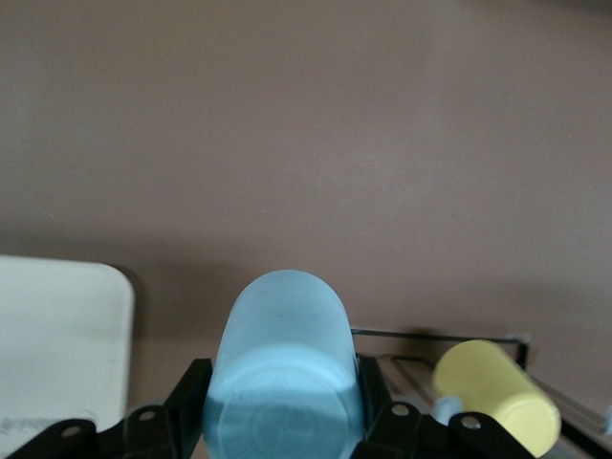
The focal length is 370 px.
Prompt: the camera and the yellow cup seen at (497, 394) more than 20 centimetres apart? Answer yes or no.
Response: yes

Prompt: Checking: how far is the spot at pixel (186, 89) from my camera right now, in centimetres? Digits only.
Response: 37.6

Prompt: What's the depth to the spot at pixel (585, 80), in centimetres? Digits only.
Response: 44.2

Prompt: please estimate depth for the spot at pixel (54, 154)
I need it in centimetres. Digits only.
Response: 36.2

